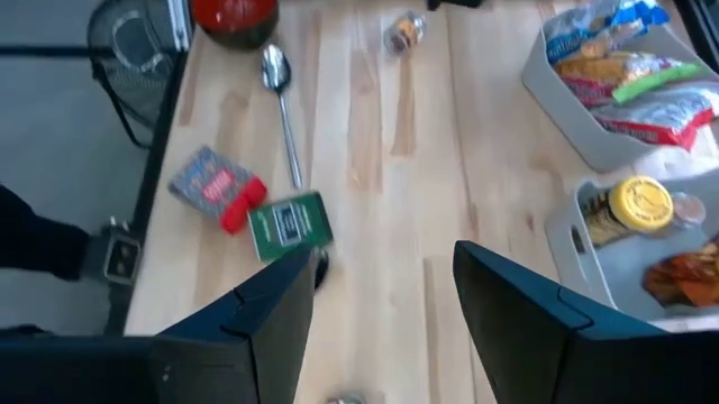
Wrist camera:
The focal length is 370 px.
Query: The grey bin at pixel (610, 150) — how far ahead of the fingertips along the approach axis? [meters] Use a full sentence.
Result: Moving straight along its axis, the tool tip reaches the level of the grey bin at pixel (610, 150) after 0.307 m.
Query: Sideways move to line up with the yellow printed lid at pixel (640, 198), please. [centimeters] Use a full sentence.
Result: The sideways correction needed to align the end effector with the yellow printed lid at pixel (640, 198) is 23.7 cm to the right.
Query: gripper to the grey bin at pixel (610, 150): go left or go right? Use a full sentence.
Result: For alignment with the grey bin at pixel (610, 150), the direction of travel is right.
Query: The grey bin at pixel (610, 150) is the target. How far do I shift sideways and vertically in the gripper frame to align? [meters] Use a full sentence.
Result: In the end effector's frame, pointing the fingers straight at the grey bin at pixel (610, 150) calls for a shift of 0.274 m to the right and 0.036 m down.
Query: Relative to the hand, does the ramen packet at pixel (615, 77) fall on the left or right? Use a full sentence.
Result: Measured against the claw, the ramen packet at pixel (615, 77) lies right.
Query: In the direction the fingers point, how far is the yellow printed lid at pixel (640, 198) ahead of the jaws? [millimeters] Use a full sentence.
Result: Ignoring sideways offset, the yellow printed lid at pixel (640, 198) is ahead of the fingertips along the approach axis by 202 mm.
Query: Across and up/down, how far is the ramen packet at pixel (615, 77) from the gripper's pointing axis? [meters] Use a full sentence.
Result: Aligning the claw with the ramen packet at pixel (615, 77) in the gripper's frame takes 0.266 m to the right and 0.041 m up.
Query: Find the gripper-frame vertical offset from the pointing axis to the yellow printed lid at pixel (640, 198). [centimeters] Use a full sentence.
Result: The gripper's vertical error to the yellow printed lid at pixel (640, 198), expressed in its own frame, is 5.4 cm down.
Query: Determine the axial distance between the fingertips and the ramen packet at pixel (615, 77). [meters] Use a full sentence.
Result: Counting only the direction the gripper points, the ramen packet at pixel (615, 77) is ahead of the jaw tips by 0.317 m.
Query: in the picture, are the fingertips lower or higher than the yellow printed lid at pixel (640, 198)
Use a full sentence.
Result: In the picture, the fingertips appear lower than the yellow printed lid at pixel (640, 198).
